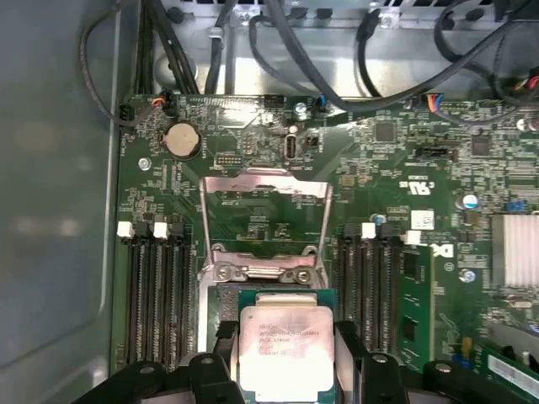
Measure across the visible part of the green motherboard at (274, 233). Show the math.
True span ≈ 21.3 cm
Edges: (125, 233), (492, 233)
Span in pixels = 492 - 125 = 367 px
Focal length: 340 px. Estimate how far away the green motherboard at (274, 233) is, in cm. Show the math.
Distance from the camera = focal length · true span / span in pixels = 340 · 21.3 / 367 = 19.7 cm
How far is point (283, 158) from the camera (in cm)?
20.2
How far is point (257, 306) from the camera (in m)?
0.15
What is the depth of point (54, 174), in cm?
14.9
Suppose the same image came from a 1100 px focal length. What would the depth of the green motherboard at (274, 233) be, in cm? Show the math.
Distance from the camera = focal length · true span / span in pixels = 1100 · 21.3 / 367 = 63.8 cm
